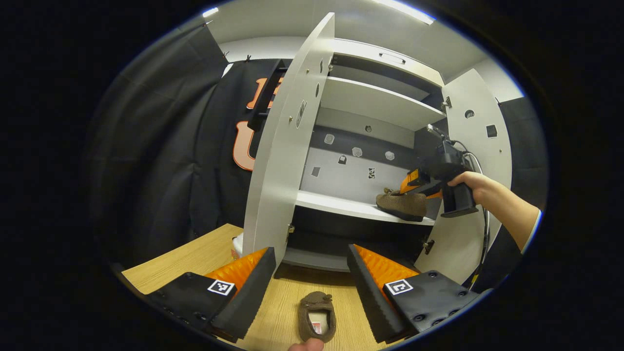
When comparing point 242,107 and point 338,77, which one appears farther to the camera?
point 242,107

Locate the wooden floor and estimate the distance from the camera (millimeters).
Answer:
(205,254), 460 millimeters

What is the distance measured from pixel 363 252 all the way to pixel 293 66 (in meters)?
0.26

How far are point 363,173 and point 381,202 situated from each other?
0.854 feet

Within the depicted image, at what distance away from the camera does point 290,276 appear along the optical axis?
45.9cm

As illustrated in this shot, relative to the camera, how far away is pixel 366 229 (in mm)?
663

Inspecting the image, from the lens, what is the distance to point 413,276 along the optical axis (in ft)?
0.22

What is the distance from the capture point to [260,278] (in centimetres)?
9.3

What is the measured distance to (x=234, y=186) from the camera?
90.9 centimetres

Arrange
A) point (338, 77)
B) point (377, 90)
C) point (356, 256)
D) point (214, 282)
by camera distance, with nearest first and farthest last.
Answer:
point (214, 282) → point (356, 256) → point (377, 90) → point (338, 77)

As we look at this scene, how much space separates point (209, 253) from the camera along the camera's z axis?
474 millimetres

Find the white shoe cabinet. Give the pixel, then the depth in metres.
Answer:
[375,105], 0.553 metres

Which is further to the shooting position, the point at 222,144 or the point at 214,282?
the point at 222,144

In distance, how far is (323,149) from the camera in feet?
2.35

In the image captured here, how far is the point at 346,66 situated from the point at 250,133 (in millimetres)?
681

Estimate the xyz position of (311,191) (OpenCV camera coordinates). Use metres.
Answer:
(0.005, 0.069, 0.729)

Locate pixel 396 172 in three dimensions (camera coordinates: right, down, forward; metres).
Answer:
(0.433, -0.035, 0.699)

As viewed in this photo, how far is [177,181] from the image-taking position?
693 mm

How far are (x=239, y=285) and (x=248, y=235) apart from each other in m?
0.08
